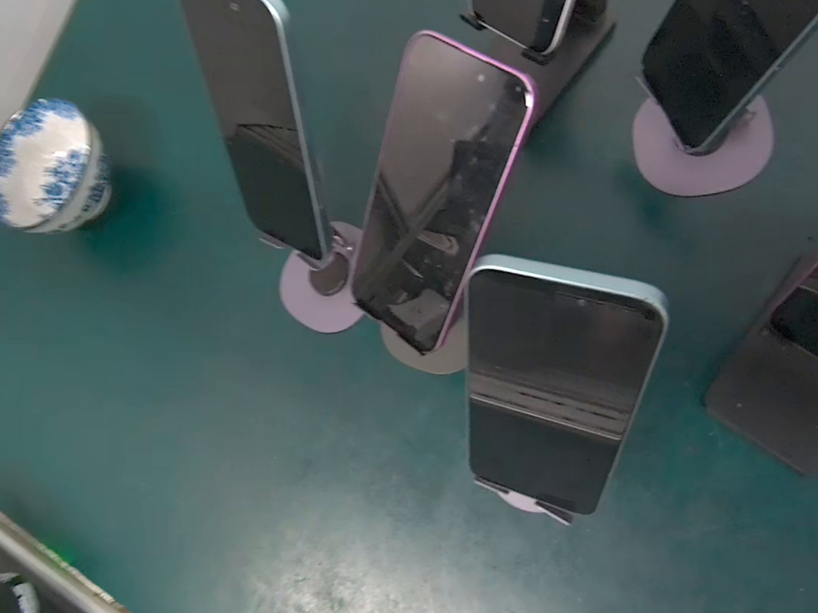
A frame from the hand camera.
The true length of the purple phone at (462, 106), not its pixel size, is 0.14 m.
Comparing how far the purple phone at (462, 106) and the lilac round-based phone stand at (679, 173) are from the camera, the farther is the lilac round-based phone stand.
The distance between the camera and the grey stand at (779, 395) comes out to 0.30 m.
